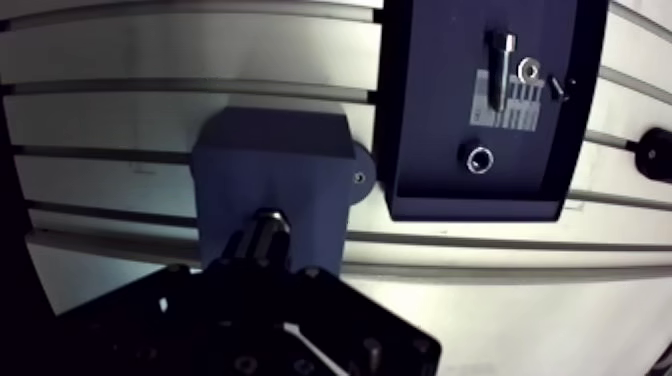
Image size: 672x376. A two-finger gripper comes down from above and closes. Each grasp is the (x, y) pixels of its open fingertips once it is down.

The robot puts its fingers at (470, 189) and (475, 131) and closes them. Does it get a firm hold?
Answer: No

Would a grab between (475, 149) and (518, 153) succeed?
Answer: No

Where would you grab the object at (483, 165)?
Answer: [[437, 153], [508, 159]]

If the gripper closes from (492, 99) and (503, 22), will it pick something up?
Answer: No

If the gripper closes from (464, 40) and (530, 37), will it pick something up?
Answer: Yes

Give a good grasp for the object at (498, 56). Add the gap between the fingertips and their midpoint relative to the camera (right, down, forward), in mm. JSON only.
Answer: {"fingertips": [[461, 59], [531, 63]], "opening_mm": 48, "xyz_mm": [99, -82, 204]}

